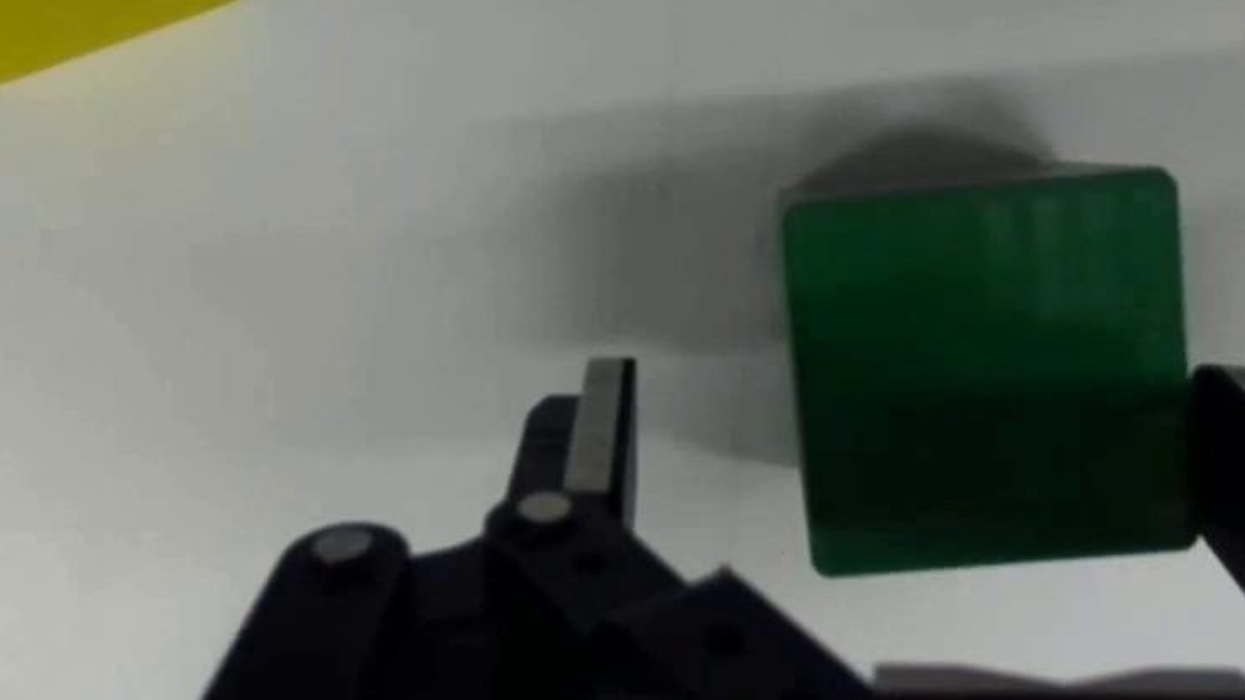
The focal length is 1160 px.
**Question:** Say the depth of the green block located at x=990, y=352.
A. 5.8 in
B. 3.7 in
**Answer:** A.

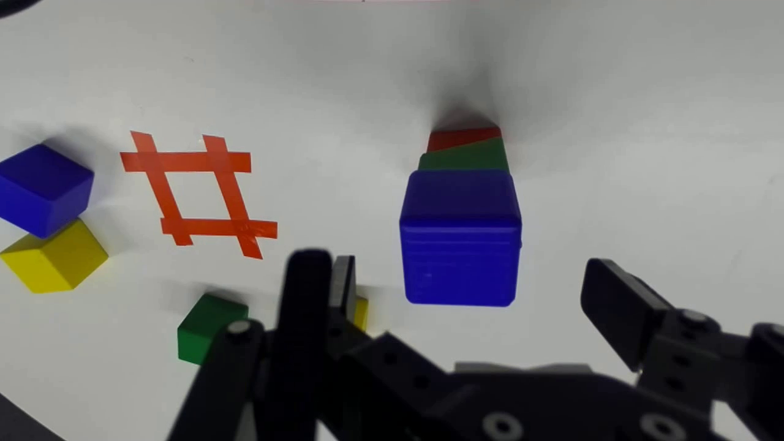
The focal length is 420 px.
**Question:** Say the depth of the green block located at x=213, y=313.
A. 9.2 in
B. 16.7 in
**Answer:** B.

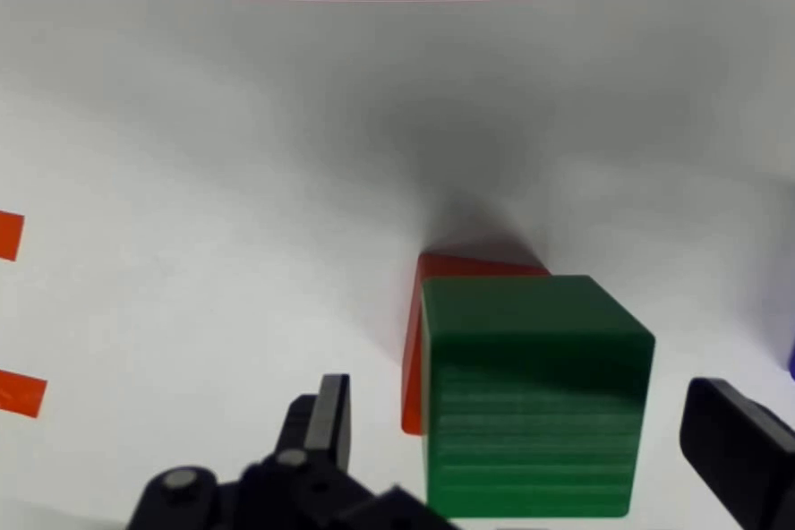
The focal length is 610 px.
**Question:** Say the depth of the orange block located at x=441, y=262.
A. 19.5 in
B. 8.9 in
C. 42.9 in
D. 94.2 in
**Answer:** B.

